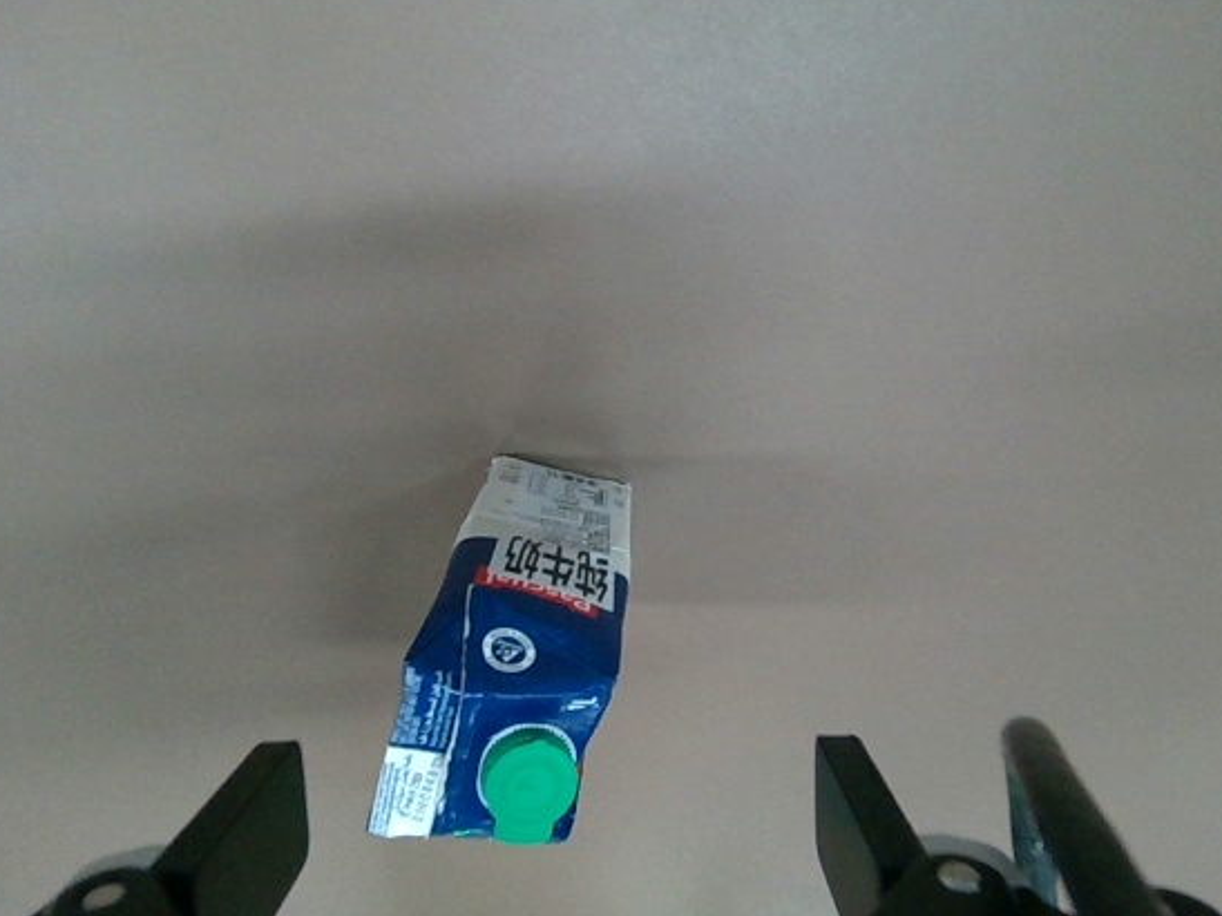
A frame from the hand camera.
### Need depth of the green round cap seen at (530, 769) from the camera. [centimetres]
Approx. 27.5 cm.

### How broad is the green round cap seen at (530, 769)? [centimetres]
Approx. 3.0 cm.

